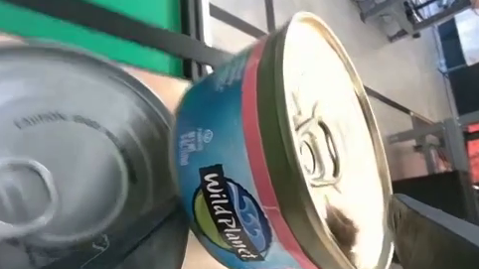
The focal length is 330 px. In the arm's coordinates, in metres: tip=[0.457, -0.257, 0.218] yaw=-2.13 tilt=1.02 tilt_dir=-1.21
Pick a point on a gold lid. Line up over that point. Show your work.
Gold lid: pixel (332, 139)
Spot straight below the gripper: (224, 226)
Offset right in the image ≈ 0.010 m
Offset up in the image ≈ 0.027 m
Image right, in the arm's axes = (cos(yaw), sin(yaw)) = (cos(-2.13), sin(-2.13)) = (-0.531, -0.848)
Image up, in the arm's axes = (-sin(yaw), cos(yaw)) = (0.848, -0.531)
Move = offset right × image right + offset up × image up = 0.010 × (-0.531, -0.848) + 0.027 × (0.848, -0.531) = (0.018, -0.023) m
New position = tip + move = (0.457, -0.257) + (0.018, -0.023) = (0.475, -0.280) m
Distance to move = √(0.018² + (-0.023)²) = 0.029 m
Lined up before the move (within 0.02 m)? 0.029 ≥ 0.02, so no
